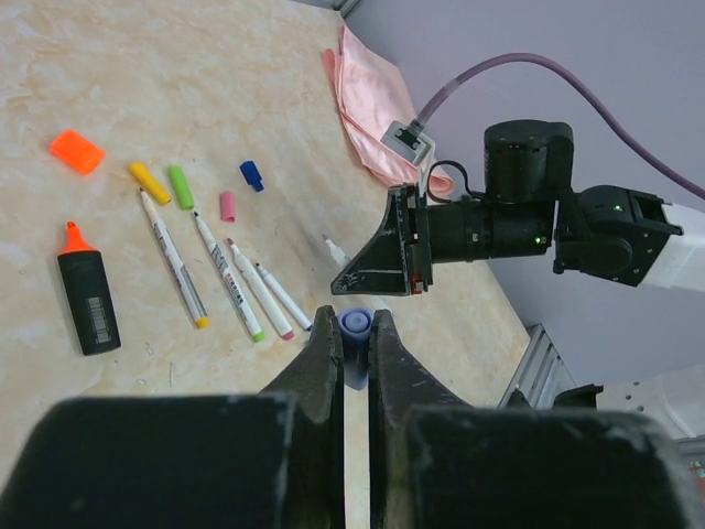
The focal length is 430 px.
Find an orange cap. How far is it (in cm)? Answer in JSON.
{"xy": [69, 148], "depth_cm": 33.6}
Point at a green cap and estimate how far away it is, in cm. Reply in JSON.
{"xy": [177, 176], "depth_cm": 39.5}
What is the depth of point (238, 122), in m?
0.492
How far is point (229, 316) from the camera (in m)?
0.386
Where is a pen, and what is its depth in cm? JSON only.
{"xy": [196, 309], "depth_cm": 35.7}
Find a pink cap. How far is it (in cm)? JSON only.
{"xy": [226, 197], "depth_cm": 42.7}
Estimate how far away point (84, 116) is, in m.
0.365
